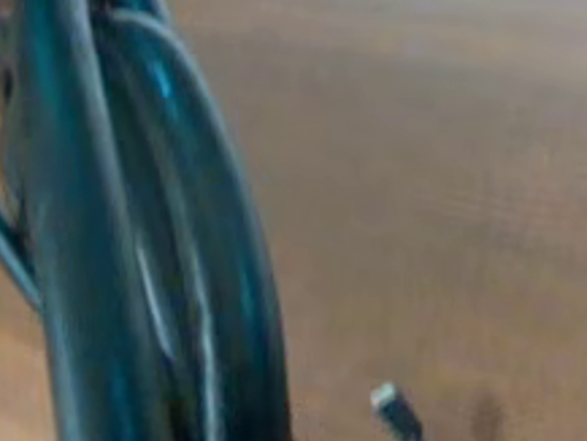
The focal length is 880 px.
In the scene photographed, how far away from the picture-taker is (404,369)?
470mm

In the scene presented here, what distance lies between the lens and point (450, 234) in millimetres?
507

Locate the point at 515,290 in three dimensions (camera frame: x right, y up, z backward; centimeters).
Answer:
(11.6, -3.7, -47.3)

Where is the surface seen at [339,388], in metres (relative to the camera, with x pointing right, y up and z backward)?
(0.024, -0.091, -0.478)

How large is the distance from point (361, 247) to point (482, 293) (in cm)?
8.0

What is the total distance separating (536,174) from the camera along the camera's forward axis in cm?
50.8

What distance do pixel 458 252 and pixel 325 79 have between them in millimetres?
177

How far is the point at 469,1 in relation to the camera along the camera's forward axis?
60.5 centimetres

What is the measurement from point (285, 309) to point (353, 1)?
0.252 m

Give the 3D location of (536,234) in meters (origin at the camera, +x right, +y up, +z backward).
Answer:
(0.131, -0.008, -0.487)

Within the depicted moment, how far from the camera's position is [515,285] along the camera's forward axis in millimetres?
475

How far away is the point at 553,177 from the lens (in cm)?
50.4

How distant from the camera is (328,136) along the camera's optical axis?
1.911 feet

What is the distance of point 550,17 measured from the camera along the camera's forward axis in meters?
0.568

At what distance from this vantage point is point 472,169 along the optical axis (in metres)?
0.527
